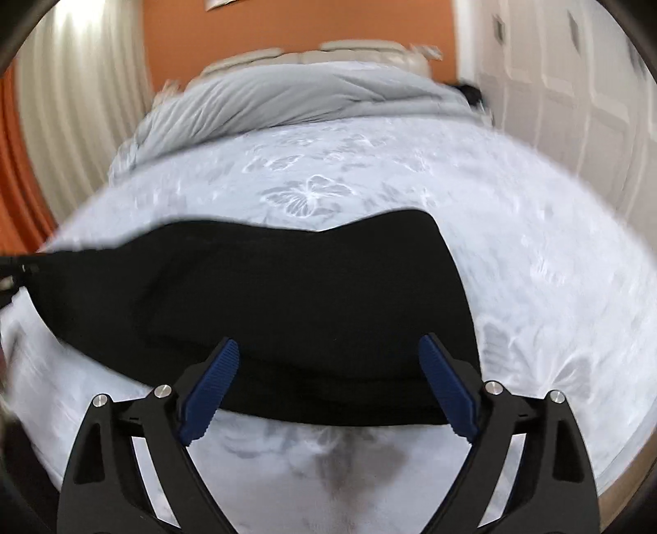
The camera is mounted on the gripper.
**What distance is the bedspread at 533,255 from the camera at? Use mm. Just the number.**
236

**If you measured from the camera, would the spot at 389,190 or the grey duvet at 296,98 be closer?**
spot at 389,190

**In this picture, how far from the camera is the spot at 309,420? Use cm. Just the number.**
14.6

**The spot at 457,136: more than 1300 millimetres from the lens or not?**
No

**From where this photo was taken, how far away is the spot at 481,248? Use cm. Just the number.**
25.5

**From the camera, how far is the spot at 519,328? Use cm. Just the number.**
17.5

